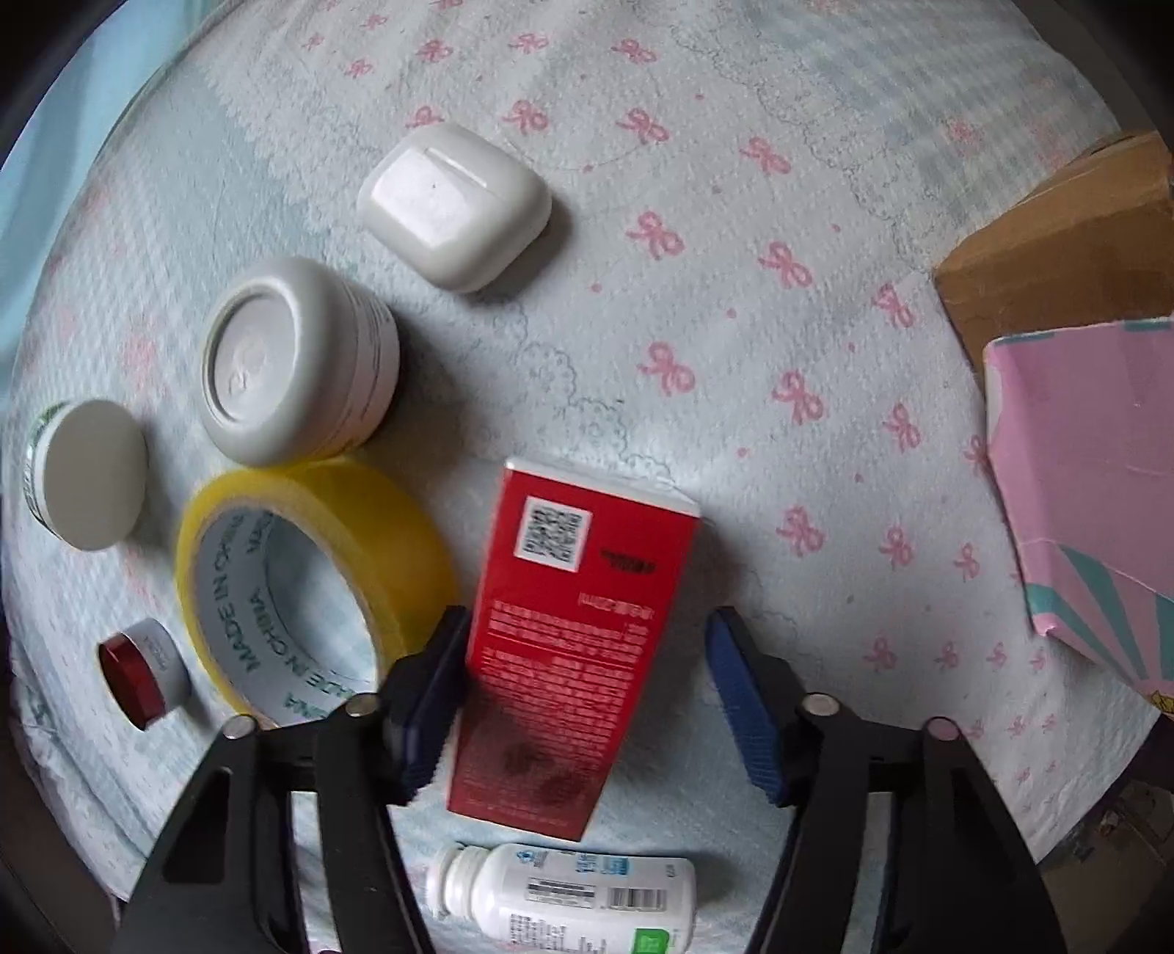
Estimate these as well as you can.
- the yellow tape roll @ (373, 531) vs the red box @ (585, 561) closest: the red box
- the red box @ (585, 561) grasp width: 38 millimeters
